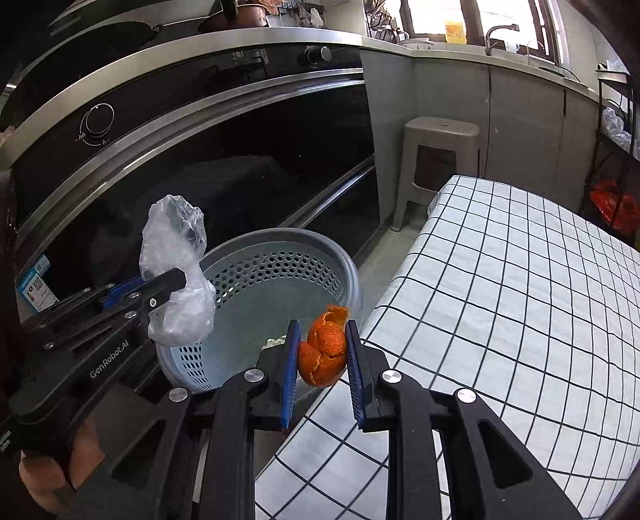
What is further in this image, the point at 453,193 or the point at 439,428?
the point at 453,193

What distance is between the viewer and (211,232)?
38.9cm

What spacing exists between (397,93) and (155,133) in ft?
2.772

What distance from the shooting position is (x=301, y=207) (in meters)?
0.546

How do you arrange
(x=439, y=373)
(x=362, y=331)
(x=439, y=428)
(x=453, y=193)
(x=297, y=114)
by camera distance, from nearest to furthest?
(x=439, y=428), (x=439, y=373), (x=362, y=331), (x=453, y=193), (x=297, y=114)

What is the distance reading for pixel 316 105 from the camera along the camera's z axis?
456mm

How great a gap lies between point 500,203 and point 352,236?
0.492 meters

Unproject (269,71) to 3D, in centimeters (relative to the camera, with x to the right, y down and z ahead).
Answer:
(-9.6, -37.1, 33.2)

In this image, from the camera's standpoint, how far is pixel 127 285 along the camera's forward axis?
0.128 metres

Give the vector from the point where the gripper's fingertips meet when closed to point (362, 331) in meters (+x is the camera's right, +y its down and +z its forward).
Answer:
(0.041, 0.024, 0.117)

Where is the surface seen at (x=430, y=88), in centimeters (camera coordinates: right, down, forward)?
(48.7, -82.6, 79.2)

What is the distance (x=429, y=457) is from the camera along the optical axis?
1.68 inches

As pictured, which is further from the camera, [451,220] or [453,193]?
[453,193]

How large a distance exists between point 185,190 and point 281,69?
296 mm

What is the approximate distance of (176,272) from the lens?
14.4cm

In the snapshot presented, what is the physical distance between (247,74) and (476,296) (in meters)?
0.479

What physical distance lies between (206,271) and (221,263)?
0.090ft

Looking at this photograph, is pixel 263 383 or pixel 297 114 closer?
pixel 263 383

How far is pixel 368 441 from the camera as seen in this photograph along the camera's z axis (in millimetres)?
164

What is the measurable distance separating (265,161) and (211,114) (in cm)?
14.3

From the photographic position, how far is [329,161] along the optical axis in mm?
564

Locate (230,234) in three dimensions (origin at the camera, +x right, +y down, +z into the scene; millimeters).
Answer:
(-166, -70, 424)

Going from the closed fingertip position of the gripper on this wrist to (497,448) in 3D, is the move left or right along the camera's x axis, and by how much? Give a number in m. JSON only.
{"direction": "right", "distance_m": 0.049}

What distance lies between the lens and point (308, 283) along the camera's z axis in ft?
1.302

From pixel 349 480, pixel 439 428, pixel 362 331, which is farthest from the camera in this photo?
pixel 362 331

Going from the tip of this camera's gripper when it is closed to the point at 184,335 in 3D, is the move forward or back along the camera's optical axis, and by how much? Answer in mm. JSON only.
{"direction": "forward", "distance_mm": 19}

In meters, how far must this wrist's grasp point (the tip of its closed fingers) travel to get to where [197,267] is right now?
0.103
